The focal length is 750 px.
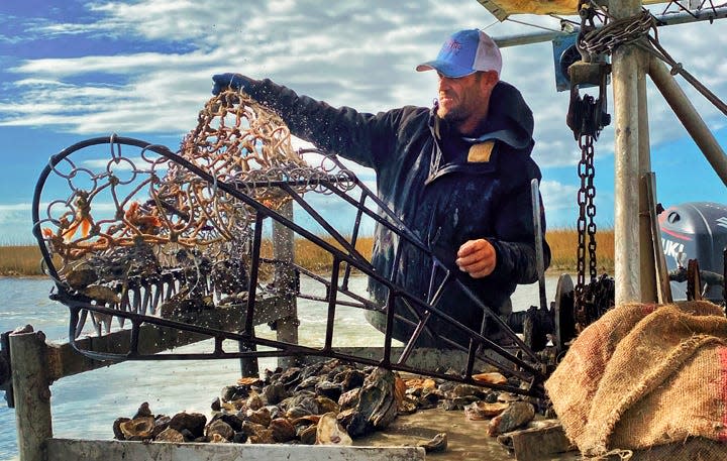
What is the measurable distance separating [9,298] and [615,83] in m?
12.2

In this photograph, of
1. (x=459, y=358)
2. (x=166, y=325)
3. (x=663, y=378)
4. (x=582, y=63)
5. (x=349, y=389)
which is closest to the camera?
(x=663, y=378)

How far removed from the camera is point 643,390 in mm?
2318

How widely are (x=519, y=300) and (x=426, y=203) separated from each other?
118 inches

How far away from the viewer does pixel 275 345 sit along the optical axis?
118 inches

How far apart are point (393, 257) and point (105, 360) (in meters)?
2.25

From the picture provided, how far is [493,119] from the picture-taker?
457 cm

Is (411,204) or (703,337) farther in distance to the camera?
(411,204)

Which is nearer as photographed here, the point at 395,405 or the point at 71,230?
the point at 71,230

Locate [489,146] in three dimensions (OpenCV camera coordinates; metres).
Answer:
(0.74, -0.50, 4.47)

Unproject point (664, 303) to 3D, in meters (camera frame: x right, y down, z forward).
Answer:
(1.21, 0.29, 3.02)

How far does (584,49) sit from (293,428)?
214cm

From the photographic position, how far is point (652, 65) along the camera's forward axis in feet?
11.0

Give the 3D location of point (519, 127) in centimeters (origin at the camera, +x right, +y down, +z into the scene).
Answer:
(94, -62, 453)

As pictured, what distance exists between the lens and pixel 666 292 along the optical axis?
10.3ft

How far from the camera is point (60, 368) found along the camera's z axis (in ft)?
10.5

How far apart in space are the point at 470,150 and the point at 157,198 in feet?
7.40

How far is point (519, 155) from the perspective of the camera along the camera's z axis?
450 centimetres

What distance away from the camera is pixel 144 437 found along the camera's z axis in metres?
3.59

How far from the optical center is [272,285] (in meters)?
5.67

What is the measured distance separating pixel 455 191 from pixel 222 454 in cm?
234

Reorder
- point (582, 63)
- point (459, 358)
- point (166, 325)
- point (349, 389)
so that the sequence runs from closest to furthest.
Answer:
point (166, 325)
point (582, 63)
point (349, 389)
point (459, 358)
